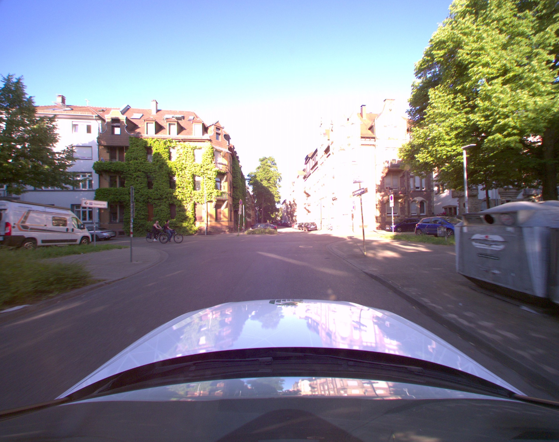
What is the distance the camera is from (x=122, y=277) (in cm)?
599

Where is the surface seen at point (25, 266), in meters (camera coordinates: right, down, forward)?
(-5.45, 0.98, 4.43)

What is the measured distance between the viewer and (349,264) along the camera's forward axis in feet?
23.2

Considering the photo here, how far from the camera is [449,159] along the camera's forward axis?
12.6 metres

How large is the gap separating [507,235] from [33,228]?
17.8 m

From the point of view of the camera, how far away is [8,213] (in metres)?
9.67

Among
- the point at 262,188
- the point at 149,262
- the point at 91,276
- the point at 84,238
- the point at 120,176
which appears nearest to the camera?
the point at 91,276

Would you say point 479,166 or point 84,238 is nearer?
point 479,166

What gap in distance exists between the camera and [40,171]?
54.3 feet

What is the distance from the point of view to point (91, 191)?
2407 centimetres

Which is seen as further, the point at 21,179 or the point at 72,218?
the point at 21,179

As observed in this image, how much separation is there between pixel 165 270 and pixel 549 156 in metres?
19.4

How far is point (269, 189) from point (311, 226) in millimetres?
21340

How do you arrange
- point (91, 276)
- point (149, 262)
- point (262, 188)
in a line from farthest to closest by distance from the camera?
point (262, 188) > point (149, 262) > point (91, 276)

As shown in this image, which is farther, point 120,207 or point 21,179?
point 120,207

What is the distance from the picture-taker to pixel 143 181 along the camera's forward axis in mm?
24389

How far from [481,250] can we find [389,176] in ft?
90.9

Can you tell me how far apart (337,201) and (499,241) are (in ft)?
85.3

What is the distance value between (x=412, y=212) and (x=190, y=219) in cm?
2929

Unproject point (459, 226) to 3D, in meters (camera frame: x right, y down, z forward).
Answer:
(3.53, 0.13, 4.18)

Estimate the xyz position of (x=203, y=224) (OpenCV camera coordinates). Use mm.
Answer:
(-9726, 526, 25291)

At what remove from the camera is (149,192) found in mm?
24043

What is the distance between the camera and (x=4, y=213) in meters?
9.67
